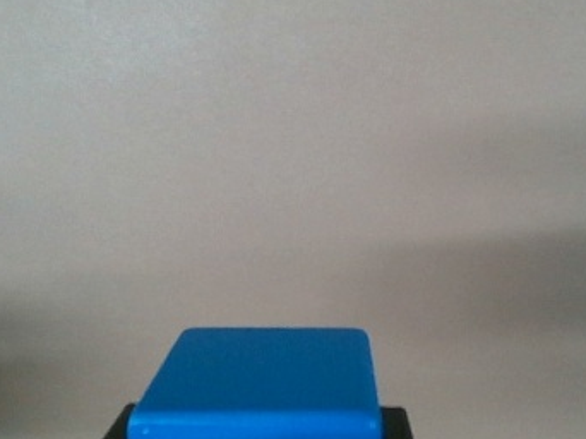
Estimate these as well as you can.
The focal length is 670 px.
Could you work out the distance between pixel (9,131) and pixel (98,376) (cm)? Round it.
It's about 16 cm.
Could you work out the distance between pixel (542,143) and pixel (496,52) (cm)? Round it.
It's about 6 cm.
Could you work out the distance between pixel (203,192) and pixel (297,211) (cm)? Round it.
It's about 6 cm.
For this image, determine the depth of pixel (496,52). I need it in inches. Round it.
I'd estimate 14 in.
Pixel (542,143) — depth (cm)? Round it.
36 cm, roughly.
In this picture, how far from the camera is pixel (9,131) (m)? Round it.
It's about 0.40 m away.
